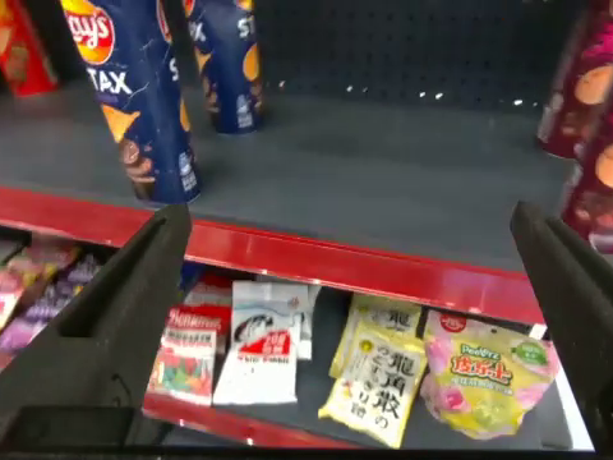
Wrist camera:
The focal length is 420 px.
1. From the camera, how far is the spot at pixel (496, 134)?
49.9 cm
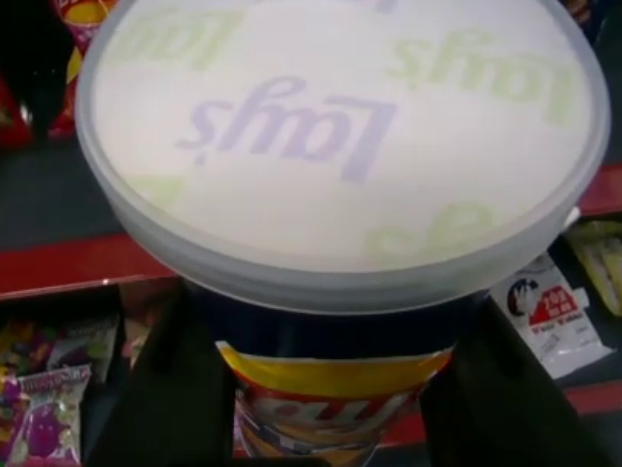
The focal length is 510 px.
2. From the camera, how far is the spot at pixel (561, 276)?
80.5 cm
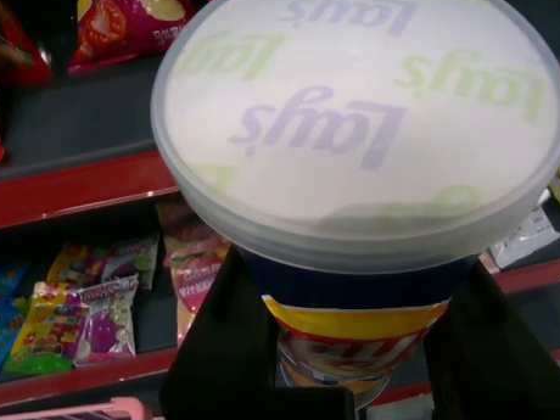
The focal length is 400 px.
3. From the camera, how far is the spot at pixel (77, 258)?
83.0 cm
